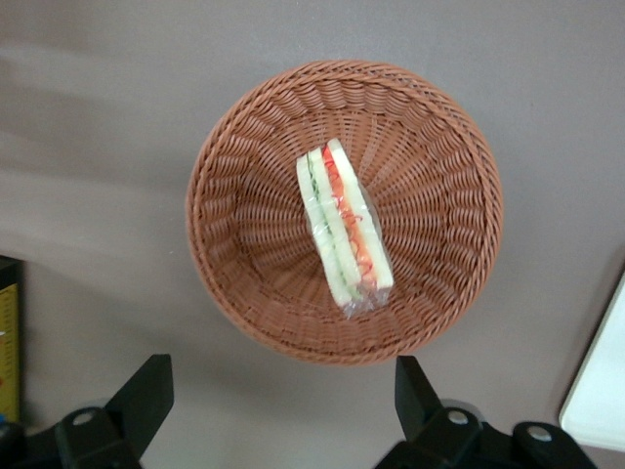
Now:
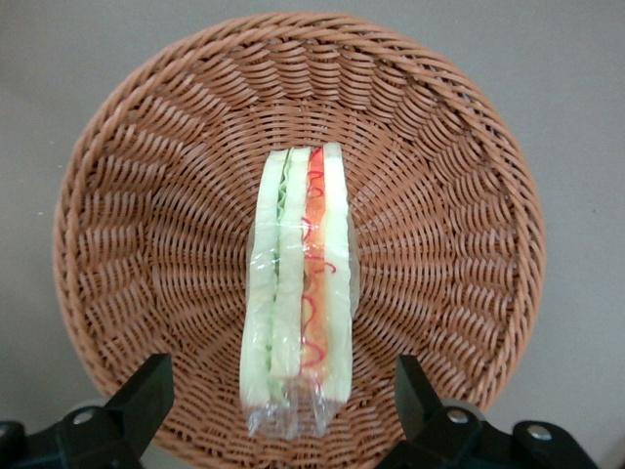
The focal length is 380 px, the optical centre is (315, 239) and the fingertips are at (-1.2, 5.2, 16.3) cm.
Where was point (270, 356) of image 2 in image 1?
[343, 277]
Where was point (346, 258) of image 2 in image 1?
[365, 209]
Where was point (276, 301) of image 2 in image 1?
[336, 248]
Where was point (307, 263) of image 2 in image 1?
[344, 220]
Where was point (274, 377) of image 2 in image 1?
[350, 286]
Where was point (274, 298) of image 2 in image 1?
[334, 246]
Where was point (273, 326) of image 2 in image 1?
[339, 261]
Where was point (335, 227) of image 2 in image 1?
[353, 193]
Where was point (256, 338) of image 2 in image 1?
[333, 271]
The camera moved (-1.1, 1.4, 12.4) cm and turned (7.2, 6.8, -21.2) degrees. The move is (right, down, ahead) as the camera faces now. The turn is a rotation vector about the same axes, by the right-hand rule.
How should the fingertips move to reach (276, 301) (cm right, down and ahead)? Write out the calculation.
Same point in image 1: (336, 248)
Lens distortion: small
Without the rotation = (336, 248) rotated by (-7.2, -6.8, 21.2) degrees = (278, 294)
Shift in y = 294 - 301 = -7 px, too small to triangulate
Depth ≈ 17.4 cm
Right of the camera = (x - centre x) · depth / focal length = (276 - 315) · 17.4 / 380 = -1.8 cm
Down from the camera = (y - centre y) · depth / focal length = (301 - 239) · 17.4 / 380 = 2.8 cm
Offset = (right, down, depth) - fingertips = (-1.8, 2.8, 17.4) - (-1.2, 5.2, 16.3) = (-0.6, -2.4, 1.1) cm
Between the fingers? no
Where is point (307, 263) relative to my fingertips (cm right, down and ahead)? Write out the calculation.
Same point in image 1: (344, 220)
Lens distortion: small, but the shift is too small to rely on once the turn is undone
Depth ≈ 18.5 cm
Right of the camera = (x - centre x) · depth / focal length = (307 - 315) · 18.5 / 380 = -0.4 cm
Down from the camera = (y - centre y) · depth / focal length = (263 - 239) · 18.5 / 380 = 1.2 cm
Offset = (right, down, depth) - fingertips = (-0.4, 1.2, 18.5) - (-1.2, 5.2, 16.3) = (0.8, -4.0, 2.2) cm
Between the fingers? no
